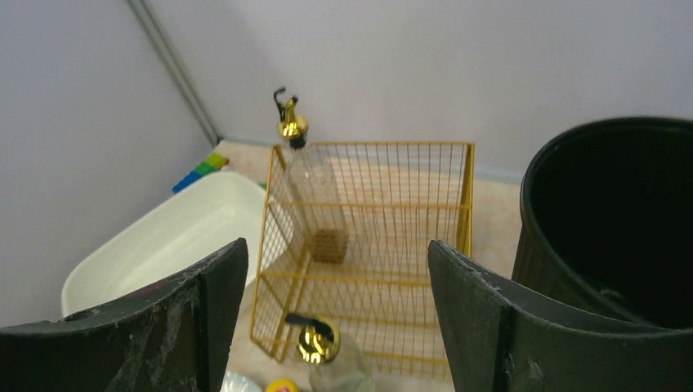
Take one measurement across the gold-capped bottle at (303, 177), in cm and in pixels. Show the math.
Physical size ≈ 6.1 cm
Endpoints: (285, 183), (331, 169)
Size in the image = √((331 - 285)² + (183 - 169)²) = 48 px
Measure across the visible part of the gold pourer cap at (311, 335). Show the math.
Physical size ≈ 3.2 cm
Endpoints: (297, 342), (335, 326)
Size in the image = √((335 - 297)² + (342 - 326)²) = 41 px
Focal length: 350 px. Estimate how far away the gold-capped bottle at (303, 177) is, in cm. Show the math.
Distance from the camera = focal length × physical size / size in the image = 350 × 6.1 / 48 = 44.5 cm
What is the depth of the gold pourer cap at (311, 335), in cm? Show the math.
Distance from the camera = focal length × physical size / size in the image = 350 × 3.2 / 41 = 27.3 cm
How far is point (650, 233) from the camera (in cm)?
40.9
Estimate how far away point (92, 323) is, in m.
0.064
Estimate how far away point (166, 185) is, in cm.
85.0
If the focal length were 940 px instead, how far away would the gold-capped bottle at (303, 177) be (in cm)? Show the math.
Distance from the camera = focal length × physical size / size in the image = 940 × 6.1 / 48 = 119.5 cm
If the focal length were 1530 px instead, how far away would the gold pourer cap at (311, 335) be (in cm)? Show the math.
Distance from the camera = focal length × physical size / size in the image = 1530 × 3.2 / 41 = 119.4 cm
